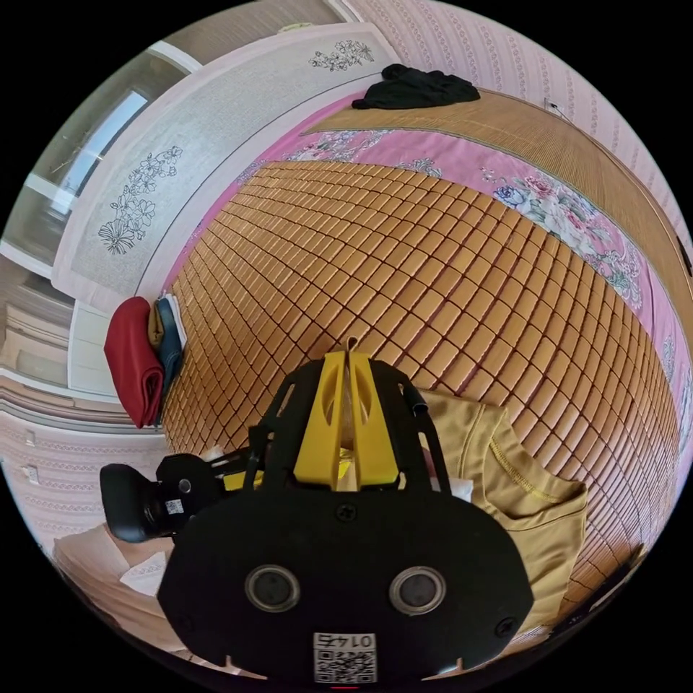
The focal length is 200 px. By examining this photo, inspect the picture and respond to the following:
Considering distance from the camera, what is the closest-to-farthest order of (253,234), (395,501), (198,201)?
(395,501), (253,234), (198,201)

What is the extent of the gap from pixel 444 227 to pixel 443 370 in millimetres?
179

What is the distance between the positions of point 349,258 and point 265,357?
0.573ft

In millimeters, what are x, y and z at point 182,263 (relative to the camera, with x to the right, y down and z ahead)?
(-537, -297, 494)

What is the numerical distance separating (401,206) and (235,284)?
1.012ft

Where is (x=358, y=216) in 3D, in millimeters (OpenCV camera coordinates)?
(17, -203, 261)

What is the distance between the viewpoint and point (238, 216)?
401 mm

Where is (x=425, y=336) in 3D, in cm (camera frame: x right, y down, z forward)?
(8.0, -1.8, 19.5)

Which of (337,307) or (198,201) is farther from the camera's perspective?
(198,201)

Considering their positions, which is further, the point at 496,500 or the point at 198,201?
the point at 198,201

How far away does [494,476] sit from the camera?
14.4 cm

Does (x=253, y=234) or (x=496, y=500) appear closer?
(x=496, y=500)

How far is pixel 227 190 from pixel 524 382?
86.1 centimetres

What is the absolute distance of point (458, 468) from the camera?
160 mm

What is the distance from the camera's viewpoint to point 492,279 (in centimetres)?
17.9

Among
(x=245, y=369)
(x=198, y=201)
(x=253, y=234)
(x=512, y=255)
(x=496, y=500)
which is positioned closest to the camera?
(x=496, y=500)

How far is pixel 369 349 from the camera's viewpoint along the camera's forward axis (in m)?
0.212

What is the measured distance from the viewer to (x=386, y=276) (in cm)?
22.3

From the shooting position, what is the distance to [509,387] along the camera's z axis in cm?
15.7

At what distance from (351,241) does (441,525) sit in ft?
0.958

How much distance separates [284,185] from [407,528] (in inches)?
22.10

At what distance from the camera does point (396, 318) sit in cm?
20.9

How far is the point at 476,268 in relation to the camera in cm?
18.8
